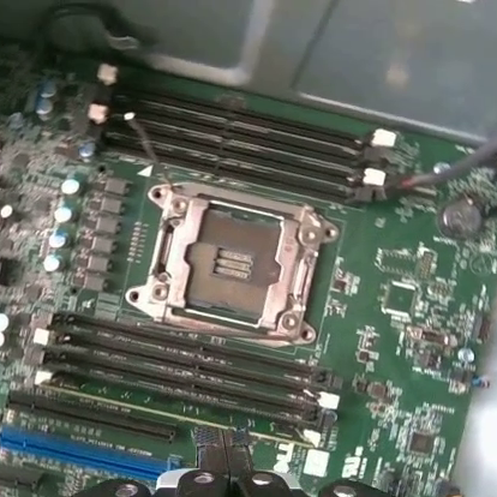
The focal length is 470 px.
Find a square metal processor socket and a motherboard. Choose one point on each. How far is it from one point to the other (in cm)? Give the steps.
Square metal processor socket: pixel (234, 258), depth ≈ 25.7 cm
Motherboard: pixel (189, 257), depth ≈ 25.5 cm
Gap in the image plane ≈ 2.5 cm
Depth gap = 25.7 − 25.5 = 0.2 cm
Distance = √(gap in the image plane² + depth gap²) = √(2.5² + 0.2²) = 2.5 cm
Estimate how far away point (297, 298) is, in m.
0.254
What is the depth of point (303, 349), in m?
0.259
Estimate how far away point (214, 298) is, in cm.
25.5
